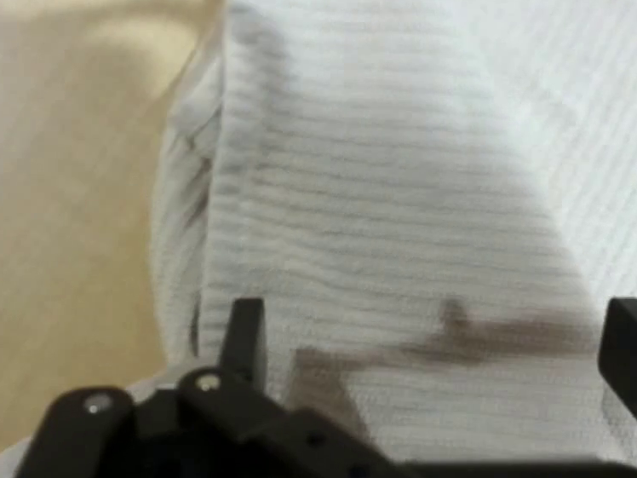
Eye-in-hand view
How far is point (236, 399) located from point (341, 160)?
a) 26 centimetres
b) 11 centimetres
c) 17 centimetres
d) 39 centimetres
b) 11 centimetres

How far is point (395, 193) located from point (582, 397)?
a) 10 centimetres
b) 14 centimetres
a) 10 centimetres

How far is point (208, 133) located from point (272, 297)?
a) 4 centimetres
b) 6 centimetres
b) 6 centimetres

